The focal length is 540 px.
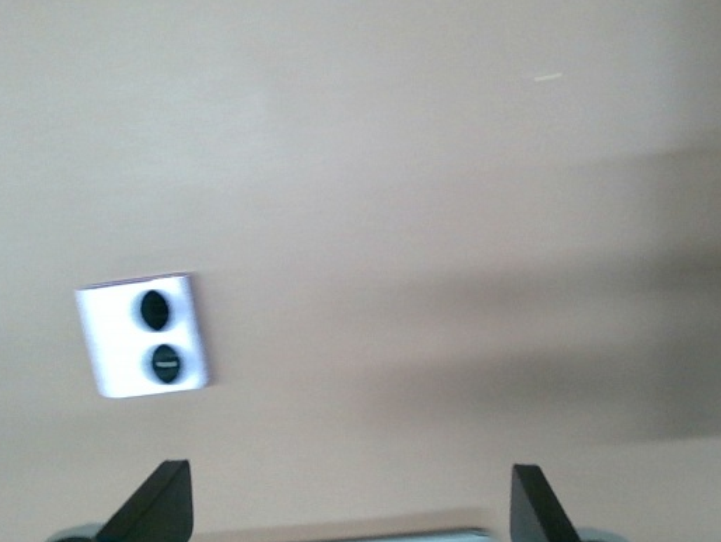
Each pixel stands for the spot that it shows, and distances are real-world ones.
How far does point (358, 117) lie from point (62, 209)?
22.6 centimetres

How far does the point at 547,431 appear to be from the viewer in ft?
1.319

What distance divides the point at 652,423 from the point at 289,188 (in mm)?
322

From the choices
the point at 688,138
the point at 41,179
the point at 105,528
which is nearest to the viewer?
the point at 105,528

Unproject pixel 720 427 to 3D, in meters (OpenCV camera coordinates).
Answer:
(0.273, 0.119, 0.392)

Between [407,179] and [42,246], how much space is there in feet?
0.893

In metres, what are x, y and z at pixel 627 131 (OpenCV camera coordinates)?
(0.187, -0.098, 0.369)

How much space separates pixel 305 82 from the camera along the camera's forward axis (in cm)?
38.1

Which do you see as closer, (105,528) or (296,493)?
(105,528)

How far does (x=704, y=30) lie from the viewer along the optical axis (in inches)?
14.01

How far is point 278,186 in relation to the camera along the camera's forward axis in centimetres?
39.2

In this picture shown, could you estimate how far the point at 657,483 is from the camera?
0.401 m

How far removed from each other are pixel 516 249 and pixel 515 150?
2.72 inches

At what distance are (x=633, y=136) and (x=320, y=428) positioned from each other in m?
0.311

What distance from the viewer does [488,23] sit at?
1.201ft

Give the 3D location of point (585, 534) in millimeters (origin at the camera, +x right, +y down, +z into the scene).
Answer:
(177, 207, 411)

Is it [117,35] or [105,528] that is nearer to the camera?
[105,528]

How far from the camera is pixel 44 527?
0.443 m

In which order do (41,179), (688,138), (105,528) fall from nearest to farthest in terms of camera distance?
(105,528) < (688,138) < (41,179)

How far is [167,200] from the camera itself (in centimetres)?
39.9

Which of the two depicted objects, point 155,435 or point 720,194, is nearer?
point 720,194

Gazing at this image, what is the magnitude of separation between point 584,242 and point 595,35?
0.463 ft

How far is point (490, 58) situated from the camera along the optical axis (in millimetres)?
369
